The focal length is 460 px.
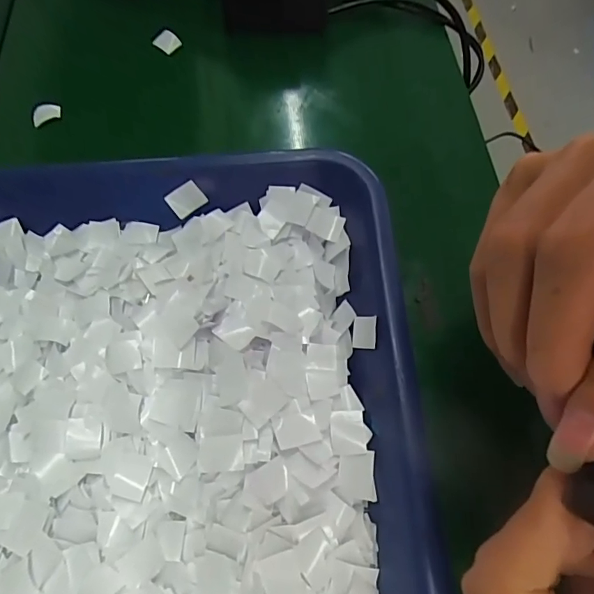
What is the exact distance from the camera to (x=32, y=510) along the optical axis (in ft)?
0.664

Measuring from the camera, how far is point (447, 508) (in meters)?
0.184

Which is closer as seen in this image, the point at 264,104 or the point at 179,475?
the point at 179,475

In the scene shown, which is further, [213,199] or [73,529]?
[213,199]

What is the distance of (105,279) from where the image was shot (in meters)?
0.250

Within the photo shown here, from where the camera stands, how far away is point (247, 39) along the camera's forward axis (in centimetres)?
37.3

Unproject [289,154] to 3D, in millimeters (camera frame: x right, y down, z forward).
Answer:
(-4, -80, 256)

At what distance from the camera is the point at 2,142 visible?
529 mm

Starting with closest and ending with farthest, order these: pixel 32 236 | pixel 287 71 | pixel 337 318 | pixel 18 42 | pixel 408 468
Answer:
pixel 408 468 < pixel 337 318 < pixel 32 236 < pixel 287 71 < pixel 18 42

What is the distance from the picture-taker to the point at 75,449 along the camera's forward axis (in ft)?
0.695

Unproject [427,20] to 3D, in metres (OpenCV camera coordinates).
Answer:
(0.100, -0.212, 0.351)

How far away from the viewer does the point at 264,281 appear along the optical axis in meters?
0.242

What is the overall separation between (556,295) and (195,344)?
16.1cm

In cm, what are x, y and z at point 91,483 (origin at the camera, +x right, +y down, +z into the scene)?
(-9.4, 8.5, 20.9)

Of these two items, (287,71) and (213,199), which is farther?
(287,71)

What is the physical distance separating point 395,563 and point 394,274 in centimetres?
12.4

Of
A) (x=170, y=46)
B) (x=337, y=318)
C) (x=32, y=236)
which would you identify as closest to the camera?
(x=337, y=318)

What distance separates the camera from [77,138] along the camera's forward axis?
542mm

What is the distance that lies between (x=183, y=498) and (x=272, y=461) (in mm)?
42

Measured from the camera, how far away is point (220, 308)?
23.2 centimetres

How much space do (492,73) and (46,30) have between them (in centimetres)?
140.2

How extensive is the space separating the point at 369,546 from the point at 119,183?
22.4 cm

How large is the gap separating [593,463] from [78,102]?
56.2 cm
